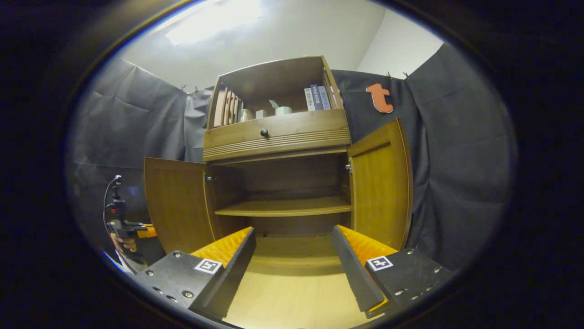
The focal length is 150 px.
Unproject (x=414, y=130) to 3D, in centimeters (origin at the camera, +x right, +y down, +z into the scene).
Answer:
(85.0, -29.4, 72.8)

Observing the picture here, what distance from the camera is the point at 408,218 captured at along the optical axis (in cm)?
15.5

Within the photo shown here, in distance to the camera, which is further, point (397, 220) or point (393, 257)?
point (397, 220)

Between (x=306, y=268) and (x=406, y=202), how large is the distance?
0.52 meters

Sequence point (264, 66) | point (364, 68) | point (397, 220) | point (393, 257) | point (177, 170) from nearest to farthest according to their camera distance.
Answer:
point (393, 257) → point (397, 220) → point (177, 170) → point (264, 66) → point (364, 68)

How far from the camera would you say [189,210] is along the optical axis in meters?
0.39

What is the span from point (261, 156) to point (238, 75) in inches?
24.26

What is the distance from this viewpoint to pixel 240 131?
50.0cm

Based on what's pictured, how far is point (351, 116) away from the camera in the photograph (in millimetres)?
848

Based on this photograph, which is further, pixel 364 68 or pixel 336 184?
pixel 364 68

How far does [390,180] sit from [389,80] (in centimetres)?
117.6

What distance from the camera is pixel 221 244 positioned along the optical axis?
100 mm

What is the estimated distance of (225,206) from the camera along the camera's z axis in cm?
61.5

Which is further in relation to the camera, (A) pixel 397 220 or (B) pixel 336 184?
(B) pixel 336 184

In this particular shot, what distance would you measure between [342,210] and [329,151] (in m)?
0.23

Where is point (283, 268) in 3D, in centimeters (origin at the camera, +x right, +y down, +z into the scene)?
(-3.9, 47.3, 47.7)

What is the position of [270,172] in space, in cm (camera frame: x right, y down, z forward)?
(-12.8, 2.9, 84.2)

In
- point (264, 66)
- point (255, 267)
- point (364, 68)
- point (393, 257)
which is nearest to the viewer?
point (393, 257)

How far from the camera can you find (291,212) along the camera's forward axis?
493 mm

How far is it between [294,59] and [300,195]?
0.85 metres

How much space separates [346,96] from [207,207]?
108.6cm

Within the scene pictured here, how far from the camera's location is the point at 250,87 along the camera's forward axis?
78.5 cm

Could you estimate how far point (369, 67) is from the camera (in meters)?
1.41
